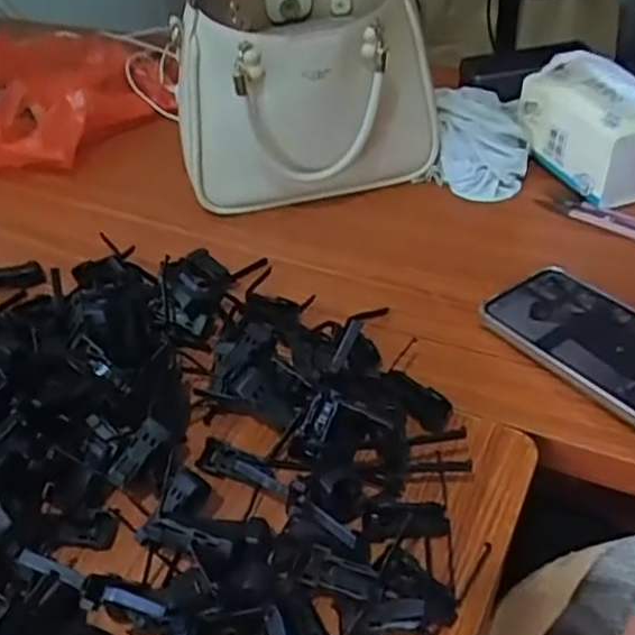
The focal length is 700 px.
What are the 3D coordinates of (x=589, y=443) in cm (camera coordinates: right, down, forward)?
(16.7, 7.8, 43.2)

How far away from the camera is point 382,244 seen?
23.27 inches

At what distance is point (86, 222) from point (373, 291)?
0.965ft

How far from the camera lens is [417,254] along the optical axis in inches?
23.07

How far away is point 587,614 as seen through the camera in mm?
450

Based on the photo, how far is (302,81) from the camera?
0.55m

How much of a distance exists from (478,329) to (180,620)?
11.37 inches

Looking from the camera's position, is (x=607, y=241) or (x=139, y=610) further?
(x=607, y=241)

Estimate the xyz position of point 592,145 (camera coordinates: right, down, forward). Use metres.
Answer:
(0.219, -0.137, 0.567)

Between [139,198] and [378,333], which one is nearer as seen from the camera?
[378,333]

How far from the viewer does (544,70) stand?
62.5 centimetres

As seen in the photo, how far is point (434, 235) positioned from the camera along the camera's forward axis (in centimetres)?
60.5

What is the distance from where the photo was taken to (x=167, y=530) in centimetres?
36.2

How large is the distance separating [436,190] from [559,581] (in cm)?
37.2

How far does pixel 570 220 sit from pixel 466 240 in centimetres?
8.7

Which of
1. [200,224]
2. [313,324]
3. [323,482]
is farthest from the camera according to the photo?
[200,224]

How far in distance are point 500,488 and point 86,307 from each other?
11.72 inches

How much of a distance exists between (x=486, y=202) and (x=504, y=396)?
0.766 feet

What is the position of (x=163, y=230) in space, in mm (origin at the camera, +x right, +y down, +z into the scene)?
(-143, -81, 642)

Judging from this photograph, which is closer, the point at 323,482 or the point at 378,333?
the point at 323,482

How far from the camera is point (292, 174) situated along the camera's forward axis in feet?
1.98

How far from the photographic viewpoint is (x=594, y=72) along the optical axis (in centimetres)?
58.4

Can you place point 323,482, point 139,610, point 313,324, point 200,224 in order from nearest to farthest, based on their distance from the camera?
point 139,610 < point 323,482 < point 313,324 < point 200,224
